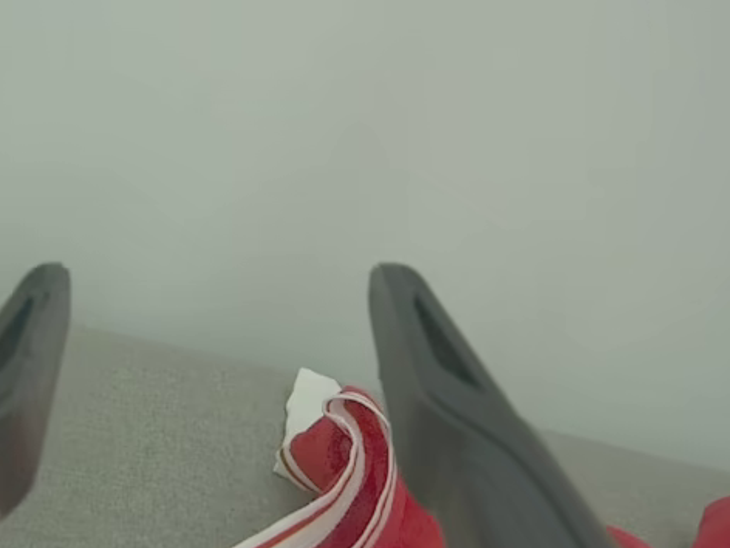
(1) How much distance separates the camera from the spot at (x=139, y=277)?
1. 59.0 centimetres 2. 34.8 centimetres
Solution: 1
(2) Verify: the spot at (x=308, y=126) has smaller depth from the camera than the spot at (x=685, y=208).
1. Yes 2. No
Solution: 1
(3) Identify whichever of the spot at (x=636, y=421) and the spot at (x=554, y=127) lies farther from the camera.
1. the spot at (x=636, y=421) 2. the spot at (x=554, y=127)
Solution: 1
